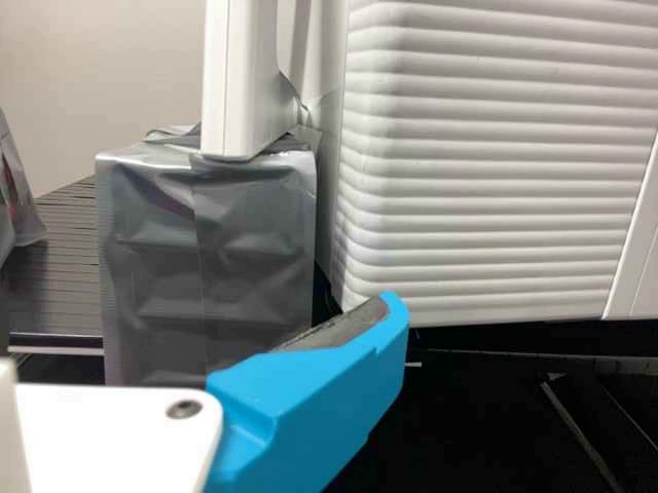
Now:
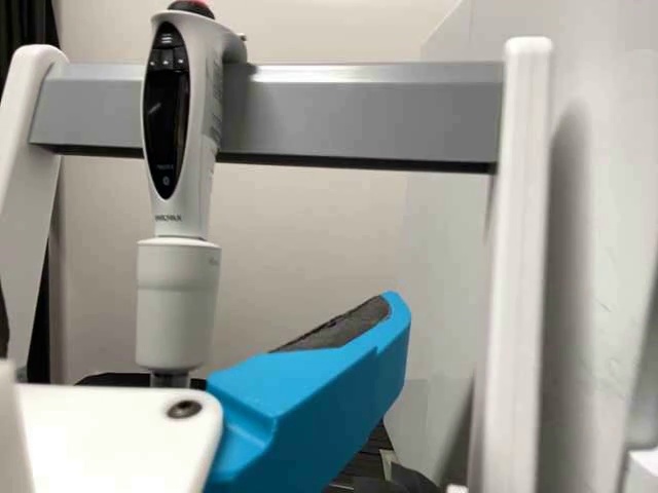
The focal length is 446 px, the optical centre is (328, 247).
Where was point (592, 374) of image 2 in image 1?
out of view
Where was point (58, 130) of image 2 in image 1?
out of view
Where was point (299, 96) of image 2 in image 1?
out of view
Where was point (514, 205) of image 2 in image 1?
out of view
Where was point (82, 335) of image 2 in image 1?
out of view
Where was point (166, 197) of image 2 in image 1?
out of view
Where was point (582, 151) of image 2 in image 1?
out of view
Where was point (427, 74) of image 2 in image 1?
out of view
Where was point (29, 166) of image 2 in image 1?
out of view
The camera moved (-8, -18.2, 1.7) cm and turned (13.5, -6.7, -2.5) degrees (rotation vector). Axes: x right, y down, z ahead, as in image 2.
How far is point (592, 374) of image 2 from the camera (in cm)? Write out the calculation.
In image 1: out of view, so can't triangulate
Depth by eye ≈ 19.8 cm
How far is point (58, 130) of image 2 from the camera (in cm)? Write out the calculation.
In image 1: out of view, so can't triangulate
Depth by eye ≈ 24.7 cm
